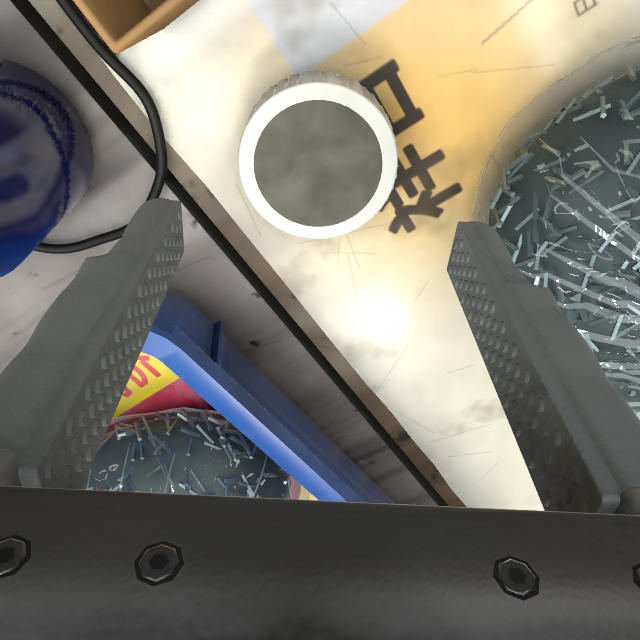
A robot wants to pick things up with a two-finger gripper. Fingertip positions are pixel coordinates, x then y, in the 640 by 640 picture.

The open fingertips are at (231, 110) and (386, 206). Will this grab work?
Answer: Yes

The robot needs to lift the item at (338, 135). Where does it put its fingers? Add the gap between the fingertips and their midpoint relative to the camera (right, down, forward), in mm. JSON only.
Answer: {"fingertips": [[216, 154], [419, 152]], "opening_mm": 90, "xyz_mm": [-1, -74, 244]}

